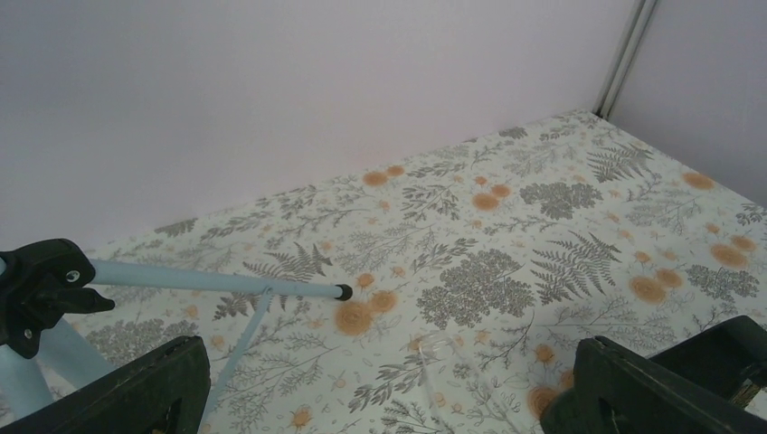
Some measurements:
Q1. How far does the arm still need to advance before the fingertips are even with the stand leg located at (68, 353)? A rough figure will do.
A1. ~8 cm

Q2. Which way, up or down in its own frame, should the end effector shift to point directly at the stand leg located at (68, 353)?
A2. down

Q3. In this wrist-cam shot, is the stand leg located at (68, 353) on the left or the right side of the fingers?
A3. left

